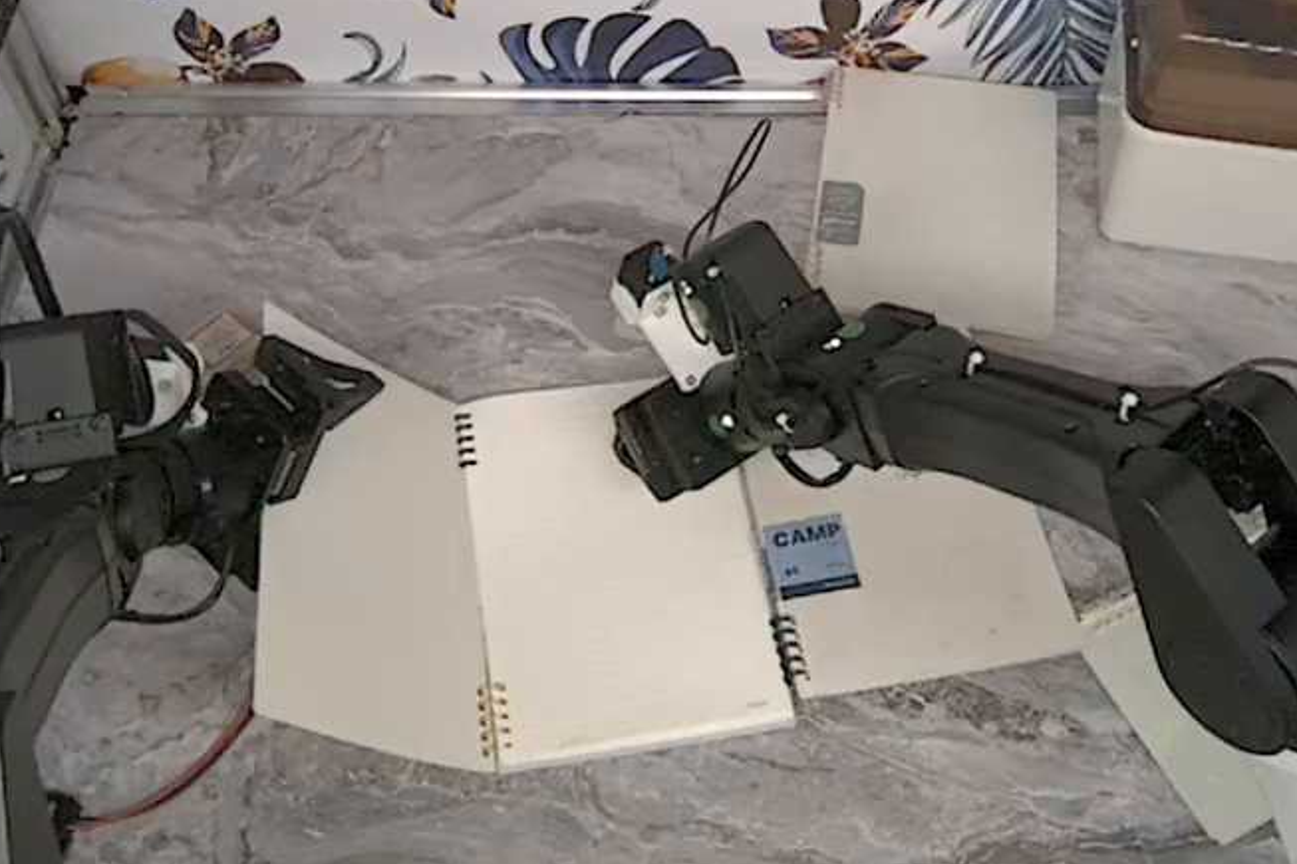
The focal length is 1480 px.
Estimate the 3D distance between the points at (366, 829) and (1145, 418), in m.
0.53
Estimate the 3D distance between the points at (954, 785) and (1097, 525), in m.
0.33
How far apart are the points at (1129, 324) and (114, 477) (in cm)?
73.3
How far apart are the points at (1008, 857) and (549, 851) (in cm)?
26.6
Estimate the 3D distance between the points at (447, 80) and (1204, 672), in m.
0.87
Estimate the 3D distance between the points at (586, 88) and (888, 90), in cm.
26.0
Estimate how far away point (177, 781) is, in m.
0.89
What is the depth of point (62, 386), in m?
0.72
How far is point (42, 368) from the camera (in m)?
0.72
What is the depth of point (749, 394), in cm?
84.6
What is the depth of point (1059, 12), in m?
1.22
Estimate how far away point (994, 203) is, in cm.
116.2
